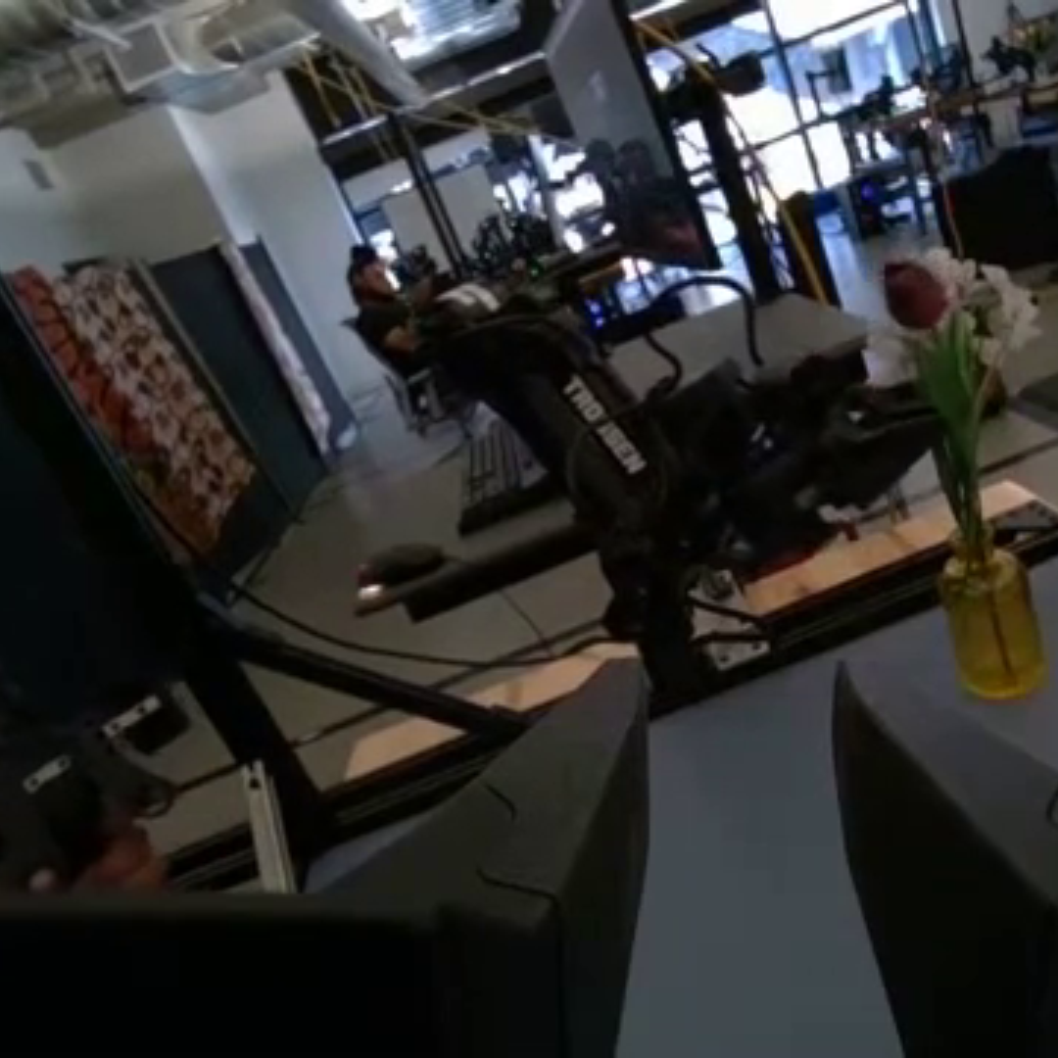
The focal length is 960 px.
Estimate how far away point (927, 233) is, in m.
4.778
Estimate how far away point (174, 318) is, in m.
4.792
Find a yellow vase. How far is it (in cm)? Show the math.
Pixel: (985, 598)
Edges: (978, 558), (1007, 699)
Size in pixels = √((1007 - 978)² + (699 - 558)²) = 144 px
Physical size ≈ 11.0 cm
Distance = focal length × physical size / size in pixels = 960 × 11.0 / 144 = 73.3 cm
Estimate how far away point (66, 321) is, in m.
4.038
